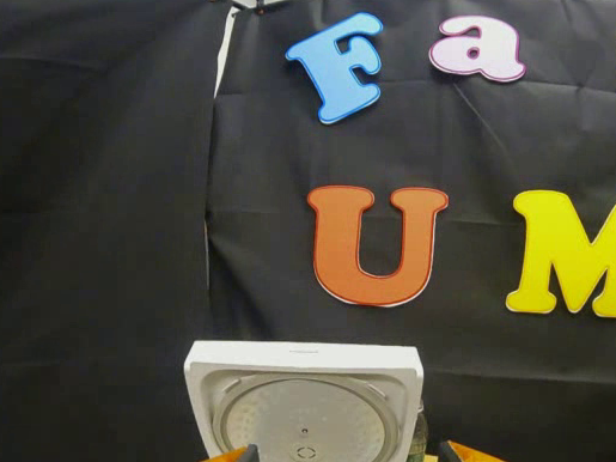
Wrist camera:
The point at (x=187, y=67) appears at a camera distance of 864 millimeters.
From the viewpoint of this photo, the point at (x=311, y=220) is 845 millimeters away.
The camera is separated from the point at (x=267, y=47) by 927 millimeters.
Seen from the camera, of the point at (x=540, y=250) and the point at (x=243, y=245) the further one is the point at (x=243, y=245).
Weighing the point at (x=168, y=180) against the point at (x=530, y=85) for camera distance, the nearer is the point at (x=530, y=85).
